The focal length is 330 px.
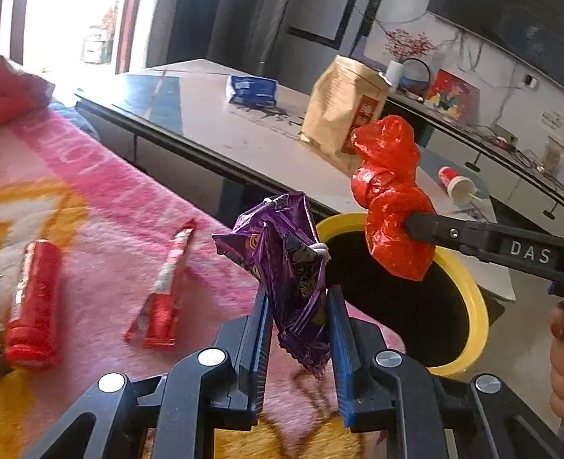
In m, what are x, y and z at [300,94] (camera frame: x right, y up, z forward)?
(0.068, 0.517, 1.195)

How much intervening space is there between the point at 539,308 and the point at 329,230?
5.469 feet

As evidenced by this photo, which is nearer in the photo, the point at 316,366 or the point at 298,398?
the point at 316,366

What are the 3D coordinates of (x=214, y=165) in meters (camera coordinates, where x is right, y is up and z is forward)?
(-0.149, 0.139, 0.705)

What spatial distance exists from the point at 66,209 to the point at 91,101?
709mm

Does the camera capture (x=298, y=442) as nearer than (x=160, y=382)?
No

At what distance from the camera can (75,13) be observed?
1.813 metres

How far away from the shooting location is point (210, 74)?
114.2 centimetres

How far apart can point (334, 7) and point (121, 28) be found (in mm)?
1435

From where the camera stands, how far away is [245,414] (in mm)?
65

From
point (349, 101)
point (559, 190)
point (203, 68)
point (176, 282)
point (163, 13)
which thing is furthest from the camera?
point (559, 190)

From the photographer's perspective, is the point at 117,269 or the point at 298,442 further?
the point at 117,269

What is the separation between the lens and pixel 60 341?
173 millimetres

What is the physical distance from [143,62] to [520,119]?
238.2 centimetres

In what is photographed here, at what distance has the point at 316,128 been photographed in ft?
2.561

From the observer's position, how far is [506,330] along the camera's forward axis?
46.99 inches

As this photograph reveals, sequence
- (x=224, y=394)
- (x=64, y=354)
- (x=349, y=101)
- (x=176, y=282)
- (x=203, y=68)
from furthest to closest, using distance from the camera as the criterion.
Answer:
(x=203, y=68) → (x=349, y=101) → (x=176, y=282) → (x=64, y=354) → (x=224, y=394)

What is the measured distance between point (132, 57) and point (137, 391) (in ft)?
6.592

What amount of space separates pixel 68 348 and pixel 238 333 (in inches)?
6.22

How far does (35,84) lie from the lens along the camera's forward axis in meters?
0.343

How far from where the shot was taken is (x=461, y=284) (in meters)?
0.430

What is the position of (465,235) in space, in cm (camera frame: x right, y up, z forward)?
(9.3, -0.4, 14.9)

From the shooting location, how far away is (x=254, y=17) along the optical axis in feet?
5.975
